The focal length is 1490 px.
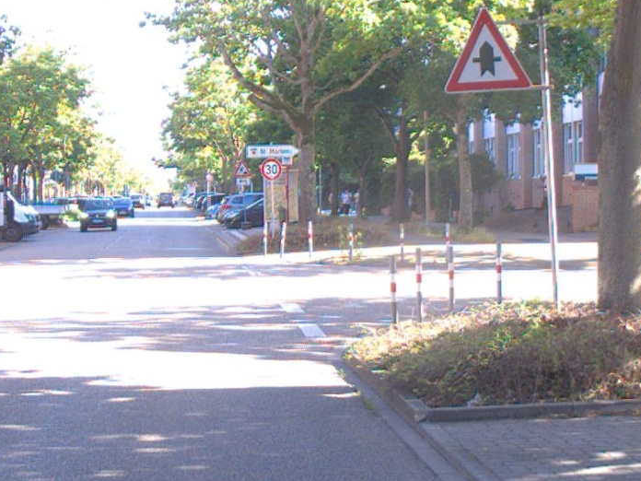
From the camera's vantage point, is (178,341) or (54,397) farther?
(178,341)

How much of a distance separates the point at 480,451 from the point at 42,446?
8.95 feet

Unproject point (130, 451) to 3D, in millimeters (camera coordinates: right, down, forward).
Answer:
(-1186, 1249, 9217)

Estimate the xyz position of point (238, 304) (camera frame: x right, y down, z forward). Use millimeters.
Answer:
(-1173, 868, 21103)

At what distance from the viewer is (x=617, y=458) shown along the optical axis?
28.9 feet

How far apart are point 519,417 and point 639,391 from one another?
3.76 ft

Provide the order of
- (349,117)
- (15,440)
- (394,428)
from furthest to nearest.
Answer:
(349,117), (394,428), (15,440)

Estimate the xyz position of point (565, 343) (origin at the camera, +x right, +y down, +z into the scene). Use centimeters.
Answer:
(182, 73, 1121)

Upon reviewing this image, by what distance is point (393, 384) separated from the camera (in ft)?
38.8

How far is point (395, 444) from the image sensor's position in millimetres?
9619

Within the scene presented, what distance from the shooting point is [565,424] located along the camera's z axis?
1015 centimetres

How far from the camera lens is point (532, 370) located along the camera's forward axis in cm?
1128

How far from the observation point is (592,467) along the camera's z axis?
8491 mm

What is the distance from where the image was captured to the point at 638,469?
8.47 meters

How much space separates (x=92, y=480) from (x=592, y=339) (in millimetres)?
4744

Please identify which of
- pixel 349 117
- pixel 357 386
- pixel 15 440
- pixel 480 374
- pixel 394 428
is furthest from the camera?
pixel 349 117

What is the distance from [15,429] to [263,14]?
32.2 m

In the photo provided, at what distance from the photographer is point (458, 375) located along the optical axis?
37.1 ft

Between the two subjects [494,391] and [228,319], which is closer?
[494,391]

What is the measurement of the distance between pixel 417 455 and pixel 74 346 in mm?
7110

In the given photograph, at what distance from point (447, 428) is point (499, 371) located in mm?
1344

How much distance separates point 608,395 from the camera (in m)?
10.8

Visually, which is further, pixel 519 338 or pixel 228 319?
pixel 228 319
